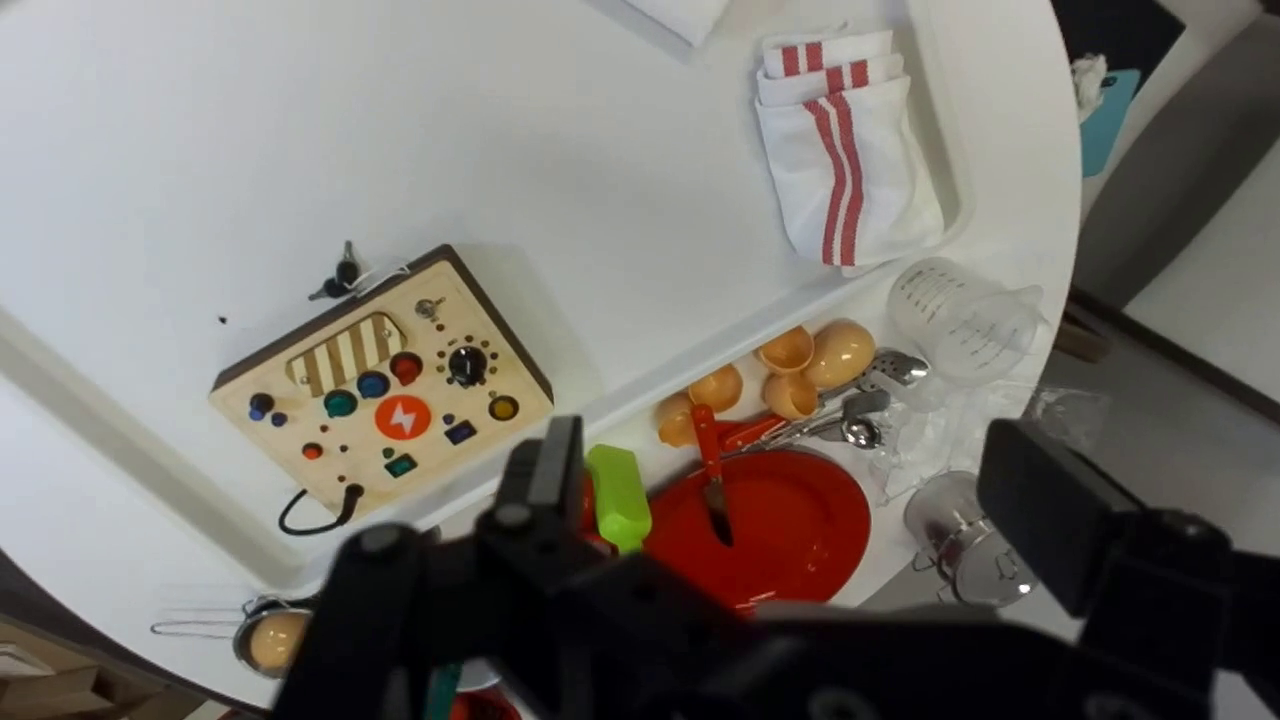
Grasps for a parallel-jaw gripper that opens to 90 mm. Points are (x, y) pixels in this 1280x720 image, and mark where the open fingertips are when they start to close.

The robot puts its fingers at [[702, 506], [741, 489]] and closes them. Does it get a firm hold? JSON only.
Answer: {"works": false, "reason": "off_balance"}

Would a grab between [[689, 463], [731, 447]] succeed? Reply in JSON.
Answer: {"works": true}

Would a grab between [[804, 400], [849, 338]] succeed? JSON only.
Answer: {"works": false, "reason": "too_narrow"}

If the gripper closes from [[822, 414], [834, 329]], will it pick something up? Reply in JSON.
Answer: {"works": true}

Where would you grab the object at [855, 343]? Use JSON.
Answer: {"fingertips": [[809, 346], [842, 392]]}

